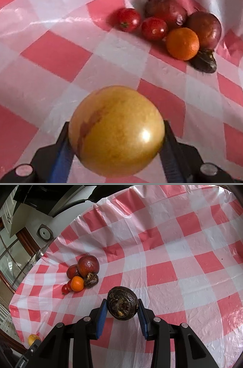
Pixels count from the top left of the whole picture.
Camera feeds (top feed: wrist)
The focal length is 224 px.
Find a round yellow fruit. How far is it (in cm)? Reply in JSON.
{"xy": [116, 130], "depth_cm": 9.2}
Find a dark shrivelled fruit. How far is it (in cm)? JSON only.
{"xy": [205, 63], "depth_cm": 29.9}
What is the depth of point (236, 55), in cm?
37.8
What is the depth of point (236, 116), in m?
0.263
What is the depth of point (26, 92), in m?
0.169
